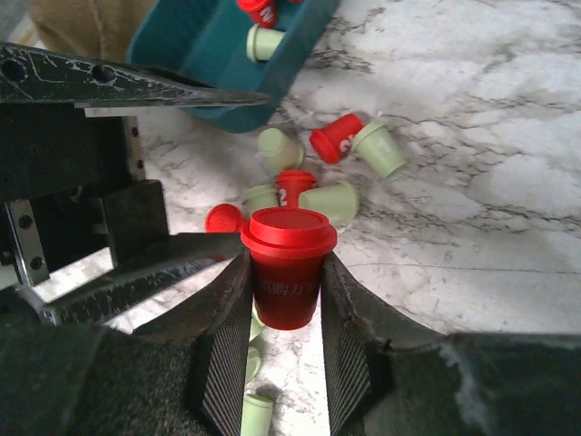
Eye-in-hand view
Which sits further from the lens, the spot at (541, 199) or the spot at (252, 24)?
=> the spot at (252, 24)
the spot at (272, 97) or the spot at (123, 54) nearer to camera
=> the spot at (272, 97)
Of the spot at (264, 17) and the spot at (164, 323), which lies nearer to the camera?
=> the spot at (164, 323)
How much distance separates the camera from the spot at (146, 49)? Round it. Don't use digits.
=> thirty-six centimetres
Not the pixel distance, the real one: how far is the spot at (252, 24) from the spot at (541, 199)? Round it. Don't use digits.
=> thirty-three centimetres
